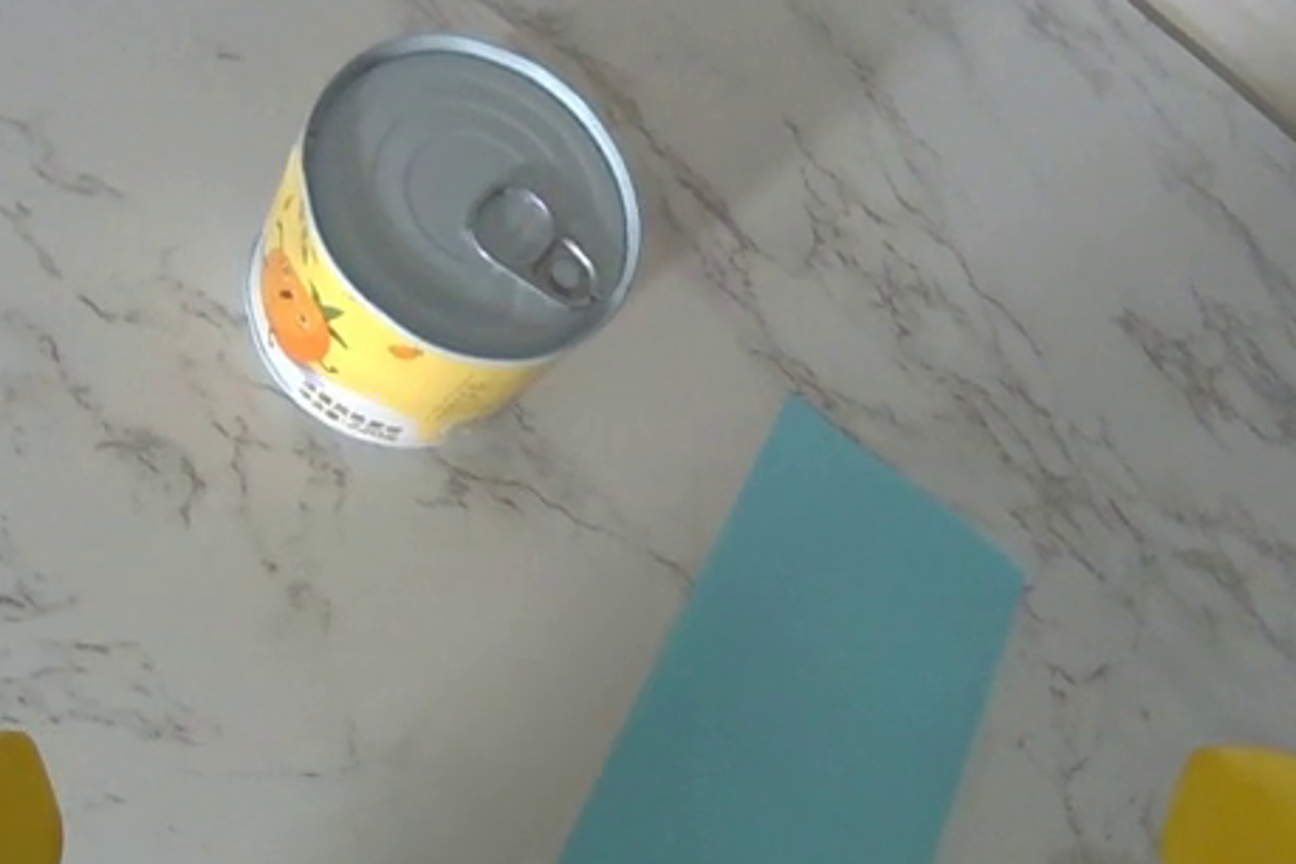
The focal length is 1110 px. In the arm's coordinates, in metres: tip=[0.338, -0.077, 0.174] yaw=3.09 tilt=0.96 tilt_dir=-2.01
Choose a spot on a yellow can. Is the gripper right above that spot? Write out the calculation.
Yellow can: pixel (439, 235)
Spot straight below the gripper: (240, 824)
Gap right in the image ≈ 0.014 m
Gap up in the image ≈ 0.113 m
Image right, in the arm's axes = (cos(yaw), sin(yaw)) = (cos(3.09), sin(3.09)) = (-0.999, 0.052)
Image up, in the arm's axes = (-sin(yaw), cos(yaw)) = (-0.052, -0.999)
Move = gap right · image right + gap up · image up = 0.014 · (-0.999, 0.052) + 0.113 · (-0.052, -0.999) = (-0.020, -0.112) m
Target = tip + move = (0.338, -0.077) + (-0.020, -0.112) = (0.318, -0.189) m
Distance to move = √((-0.020)² + (-0.112)²) = 0.114 m
Lined up (within 0.02 m)? 0.114 ≥ 0.02, so no
